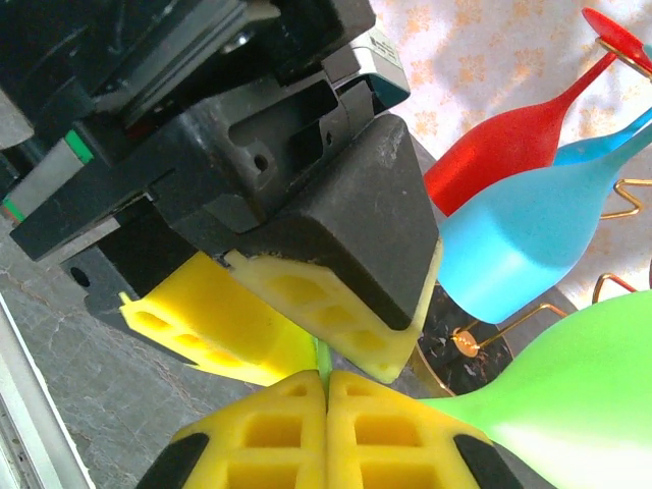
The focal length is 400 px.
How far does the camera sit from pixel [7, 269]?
Around 0.278 m

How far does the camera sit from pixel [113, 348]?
Around 0.280 m

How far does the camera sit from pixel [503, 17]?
Around 0.652 m

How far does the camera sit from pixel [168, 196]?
Around 0.065 m

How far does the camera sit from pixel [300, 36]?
Around 0.069 m

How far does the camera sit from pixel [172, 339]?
Around 0.105 m

